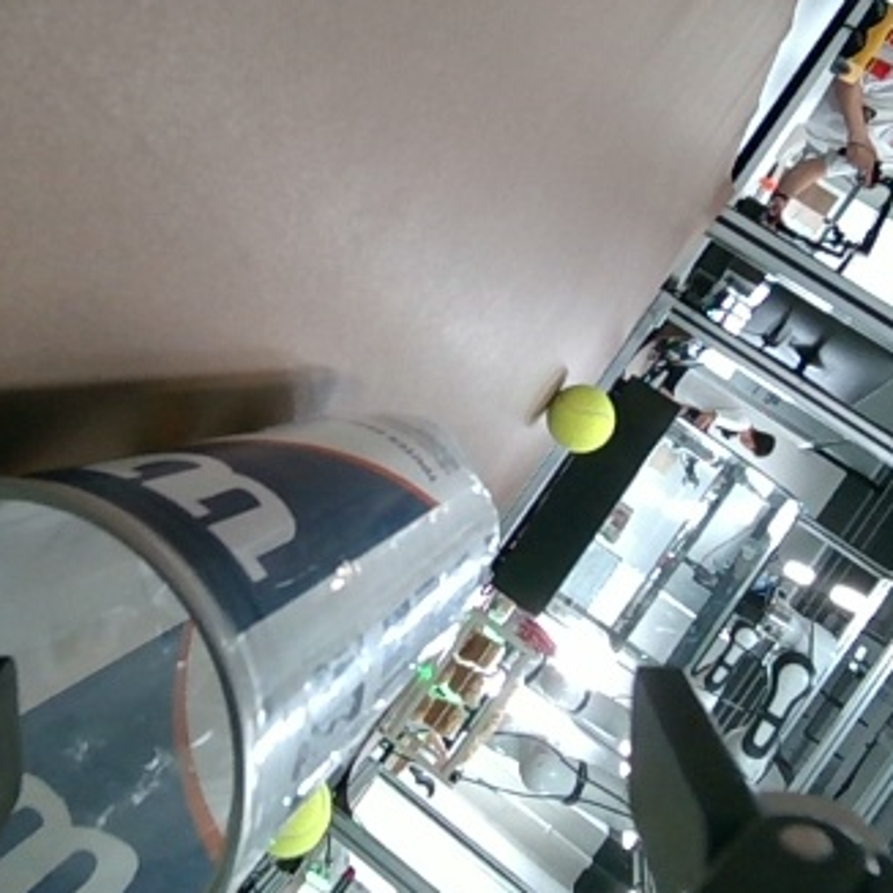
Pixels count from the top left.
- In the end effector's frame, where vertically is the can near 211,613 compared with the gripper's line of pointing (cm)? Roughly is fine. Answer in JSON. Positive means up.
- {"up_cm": 2}
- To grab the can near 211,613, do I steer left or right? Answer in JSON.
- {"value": "left"}
